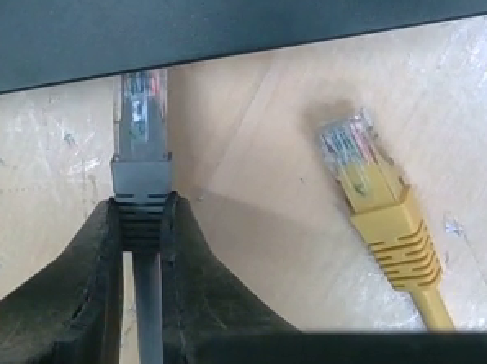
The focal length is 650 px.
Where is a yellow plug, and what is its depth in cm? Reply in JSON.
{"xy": [388, 222], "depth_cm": 14.3}
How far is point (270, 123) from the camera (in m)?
0.15
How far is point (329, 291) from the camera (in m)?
0.16
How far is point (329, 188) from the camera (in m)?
0.15
